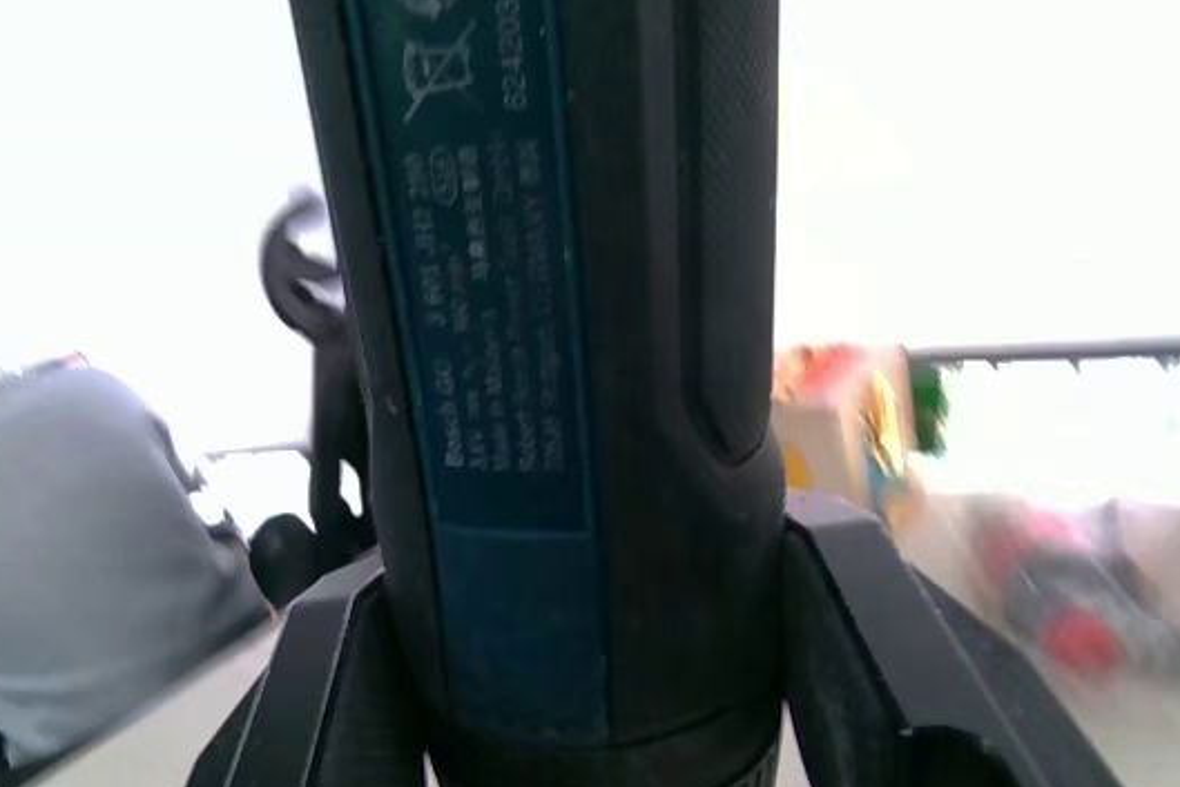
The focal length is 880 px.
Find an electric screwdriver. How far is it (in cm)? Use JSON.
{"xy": [547, 146], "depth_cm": 5.8}
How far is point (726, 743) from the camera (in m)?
0.08
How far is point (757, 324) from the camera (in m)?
0.07
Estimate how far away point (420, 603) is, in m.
0.08
